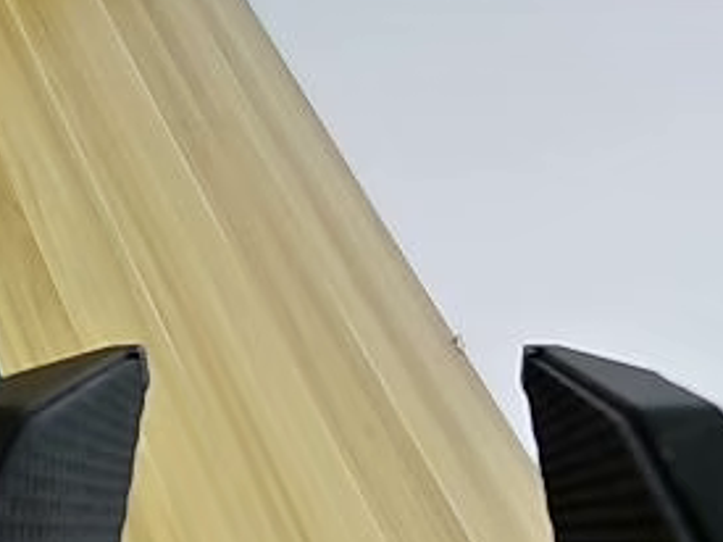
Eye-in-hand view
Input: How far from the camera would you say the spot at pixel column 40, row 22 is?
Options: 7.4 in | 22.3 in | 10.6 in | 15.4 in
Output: 22.3 in
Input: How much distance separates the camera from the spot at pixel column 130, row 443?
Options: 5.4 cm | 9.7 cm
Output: 9.7 cm
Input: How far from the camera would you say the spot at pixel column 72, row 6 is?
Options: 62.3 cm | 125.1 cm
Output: 62.3 cm
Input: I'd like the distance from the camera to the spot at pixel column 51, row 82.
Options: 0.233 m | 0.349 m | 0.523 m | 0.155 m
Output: 0.523 m
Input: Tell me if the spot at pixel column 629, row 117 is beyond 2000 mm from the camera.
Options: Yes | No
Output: No
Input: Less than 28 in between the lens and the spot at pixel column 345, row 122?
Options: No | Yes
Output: No
